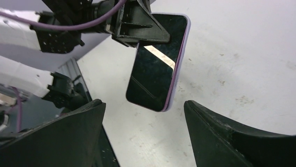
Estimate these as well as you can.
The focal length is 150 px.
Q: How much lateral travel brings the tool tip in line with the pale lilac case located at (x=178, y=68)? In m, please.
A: Right 0.048 metres
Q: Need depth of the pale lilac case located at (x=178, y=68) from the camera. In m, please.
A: ~0.216 metres
